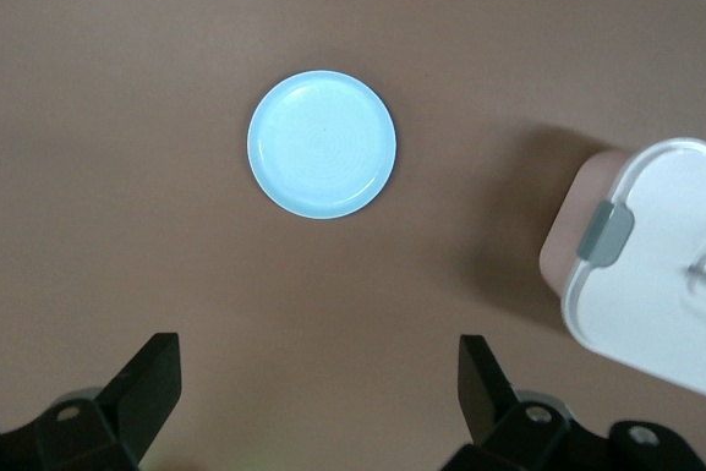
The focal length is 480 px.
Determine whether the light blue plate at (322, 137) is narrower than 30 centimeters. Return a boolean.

True

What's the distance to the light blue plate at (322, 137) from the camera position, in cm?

60.5

